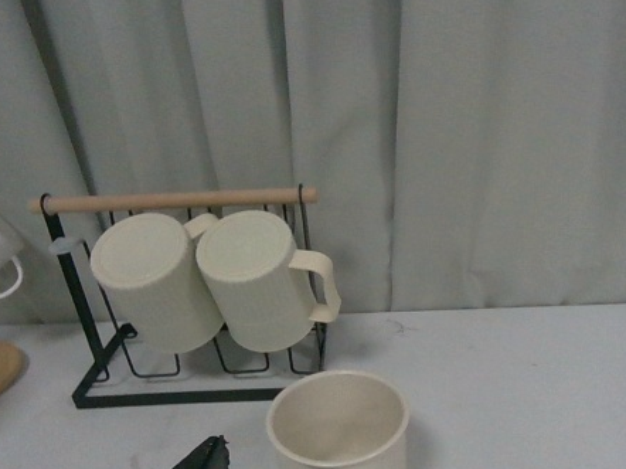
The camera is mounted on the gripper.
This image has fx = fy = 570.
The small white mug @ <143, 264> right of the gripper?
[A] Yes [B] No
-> B
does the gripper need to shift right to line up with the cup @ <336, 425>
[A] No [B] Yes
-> A
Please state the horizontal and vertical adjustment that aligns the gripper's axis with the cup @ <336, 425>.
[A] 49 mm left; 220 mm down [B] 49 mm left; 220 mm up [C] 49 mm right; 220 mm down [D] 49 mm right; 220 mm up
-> A
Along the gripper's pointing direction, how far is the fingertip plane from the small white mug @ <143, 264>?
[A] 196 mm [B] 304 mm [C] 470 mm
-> B
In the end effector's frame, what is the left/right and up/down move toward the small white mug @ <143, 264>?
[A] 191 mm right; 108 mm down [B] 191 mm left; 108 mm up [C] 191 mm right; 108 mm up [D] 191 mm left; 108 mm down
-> D
